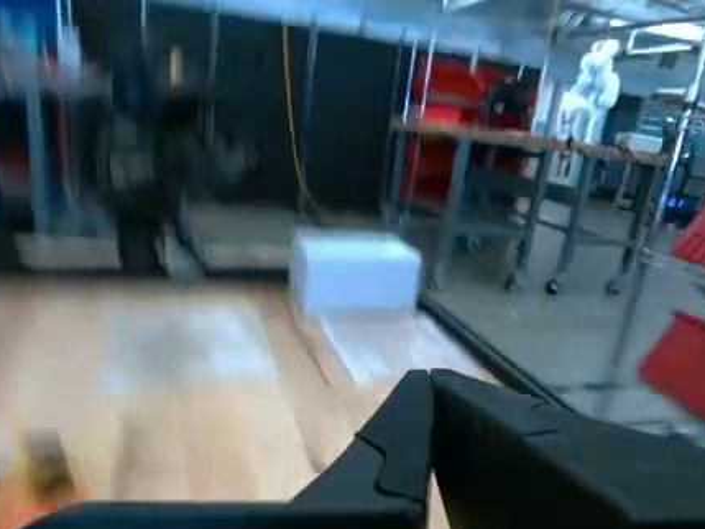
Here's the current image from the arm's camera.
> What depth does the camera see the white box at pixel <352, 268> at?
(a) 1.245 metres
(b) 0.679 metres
b
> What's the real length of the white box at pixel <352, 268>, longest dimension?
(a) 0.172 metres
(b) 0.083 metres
a
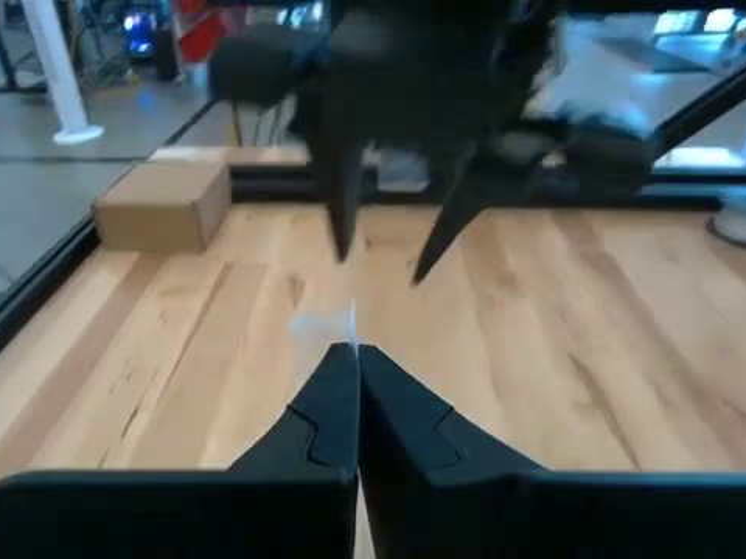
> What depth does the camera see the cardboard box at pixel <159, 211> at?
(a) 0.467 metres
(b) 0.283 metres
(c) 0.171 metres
a
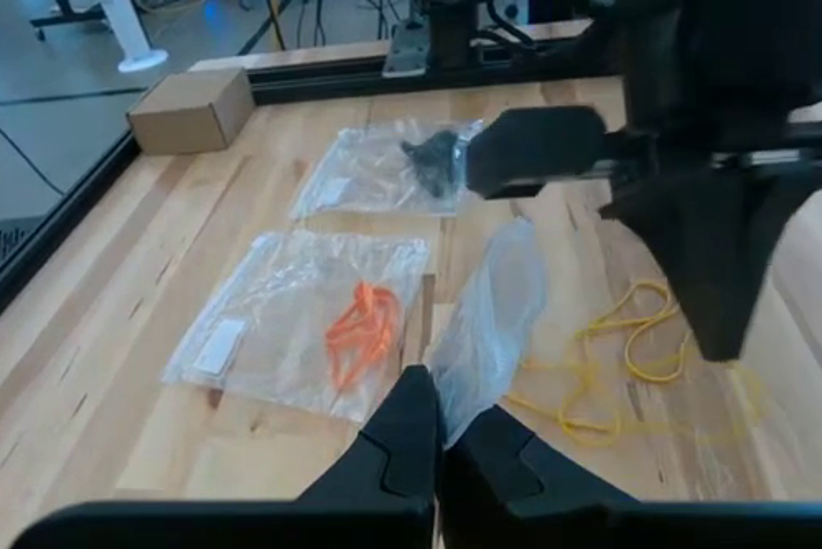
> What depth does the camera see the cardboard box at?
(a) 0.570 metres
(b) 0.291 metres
a
